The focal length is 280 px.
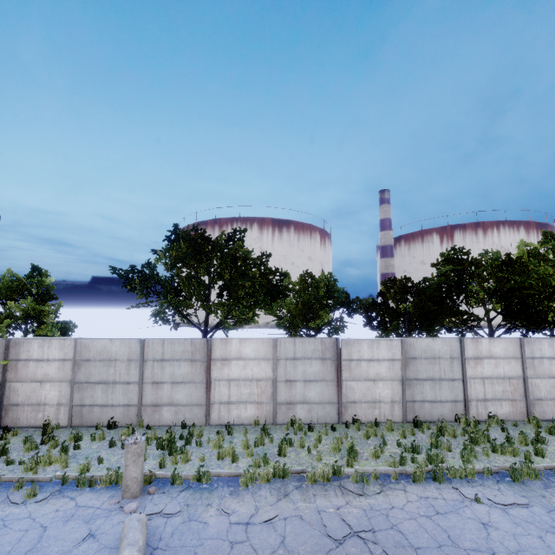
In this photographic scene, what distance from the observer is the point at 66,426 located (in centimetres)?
1179

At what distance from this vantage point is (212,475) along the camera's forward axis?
8.38m

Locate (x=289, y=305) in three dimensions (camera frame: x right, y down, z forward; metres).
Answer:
(0.86, 2.06, 20.33)

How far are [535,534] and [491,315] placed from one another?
8954 centimetres

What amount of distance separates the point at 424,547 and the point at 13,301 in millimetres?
17650

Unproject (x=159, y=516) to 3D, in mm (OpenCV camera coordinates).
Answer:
(-2863, 5821, 6762)

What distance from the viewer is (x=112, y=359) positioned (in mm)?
12062

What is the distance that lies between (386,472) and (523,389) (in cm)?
907

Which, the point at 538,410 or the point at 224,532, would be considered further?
the point at 538,410

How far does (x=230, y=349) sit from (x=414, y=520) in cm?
833

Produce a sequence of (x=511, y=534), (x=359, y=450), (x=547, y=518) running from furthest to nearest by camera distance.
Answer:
(x=359, y=450), (x=547, y=518), (x=511, y=534)

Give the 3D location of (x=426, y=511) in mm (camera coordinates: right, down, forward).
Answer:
(3733, 5866, 6965)

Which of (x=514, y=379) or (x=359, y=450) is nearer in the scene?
(x=359, y=450)

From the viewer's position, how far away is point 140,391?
471 inches

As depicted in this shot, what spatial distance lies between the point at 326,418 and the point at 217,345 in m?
5.82

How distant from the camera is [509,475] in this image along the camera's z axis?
8.48 m

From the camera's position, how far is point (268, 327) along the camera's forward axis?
74.3 metres

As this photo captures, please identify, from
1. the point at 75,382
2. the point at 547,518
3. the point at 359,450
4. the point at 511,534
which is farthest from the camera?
the point at 75,382

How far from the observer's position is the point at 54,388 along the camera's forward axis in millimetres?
11938

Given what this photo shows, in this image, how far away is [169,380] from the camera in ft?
39.7

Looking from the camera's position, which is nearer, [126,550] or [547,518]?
[126,550]

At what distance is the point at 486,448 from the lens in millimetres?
10125

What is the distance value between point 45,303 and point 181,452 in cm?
1081
